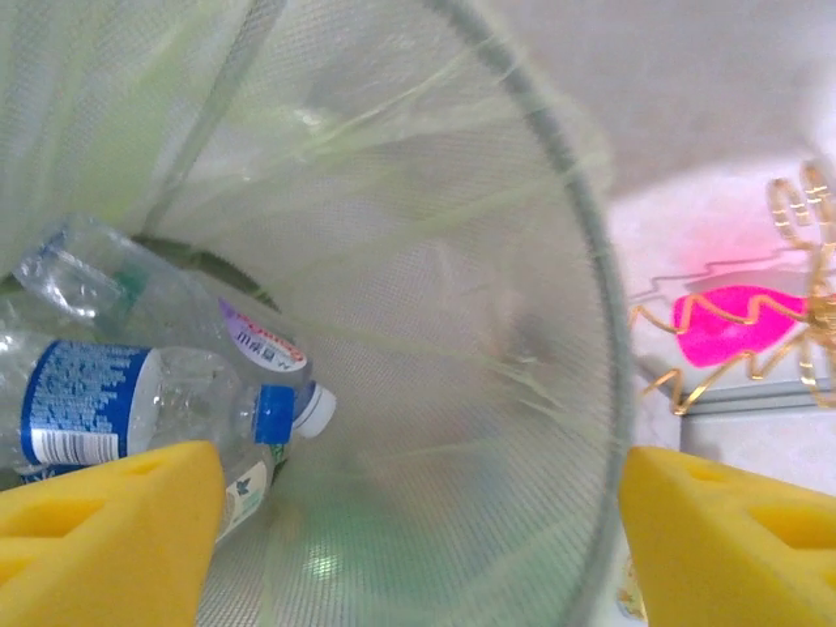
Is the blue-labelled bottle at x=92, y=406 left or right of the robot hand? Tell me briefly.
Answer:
Should be left.
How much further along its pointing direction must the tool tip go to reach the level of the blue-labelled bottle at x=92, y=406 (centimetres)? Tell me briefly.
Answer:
Estimated 10.7 centimetres.
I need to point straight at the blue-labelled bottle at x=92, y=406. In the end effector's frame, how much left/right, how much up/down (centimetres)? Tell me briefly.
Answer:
Go 14.9 centimetres to the left and 7.8 centimetres down.
